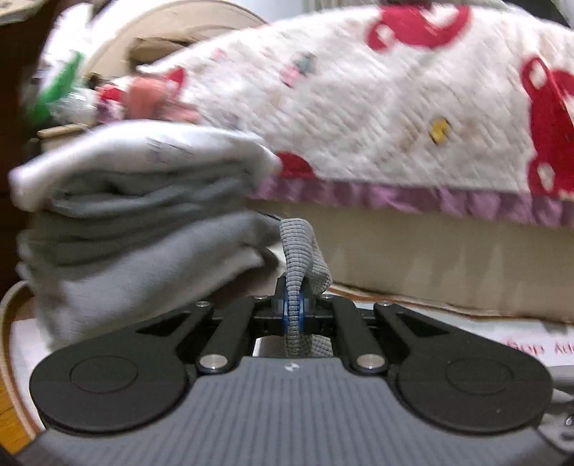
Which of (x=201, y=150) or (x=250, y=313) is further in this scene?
(x=201, y=150)

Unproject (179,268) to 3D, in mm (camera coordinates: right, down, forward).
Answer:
(-104, 45, 239)

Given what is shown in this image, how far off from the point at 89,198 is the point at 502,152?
516mm

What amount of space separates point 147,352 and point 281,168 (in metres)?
0.46

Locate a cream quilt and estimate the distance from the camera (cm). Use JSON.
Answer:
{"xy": [377, 108], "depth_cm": 39.1}

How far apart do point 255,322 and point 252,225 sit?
0.820ft

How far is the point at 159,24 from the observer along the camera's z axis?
841 mm

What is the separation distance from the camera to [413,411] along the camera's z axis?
1.66 inches

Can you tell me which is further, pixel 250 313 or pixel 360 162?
pixel 360 162

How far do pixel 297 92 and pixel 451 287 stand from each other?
459mm

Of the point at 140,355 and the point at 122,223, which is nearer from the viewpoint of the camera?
the point at 140,355

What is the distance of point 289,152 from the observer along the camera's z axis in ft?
1.60

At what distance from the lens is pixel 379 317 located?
86 millimetres

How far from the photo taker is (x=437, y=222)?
0.40 meters

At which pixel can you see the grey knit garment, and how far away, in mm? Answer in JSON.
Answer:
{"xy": [300, 251], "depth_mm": 128}

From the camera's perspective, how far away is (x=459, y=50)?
0.31 m

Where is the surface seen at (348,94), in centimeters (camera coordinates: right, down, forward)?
(10.0, -21.5, 41.0)

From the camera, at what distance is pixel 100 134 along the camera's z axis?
17.9cm

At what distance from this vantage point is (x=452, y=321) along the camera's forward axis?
0.38m
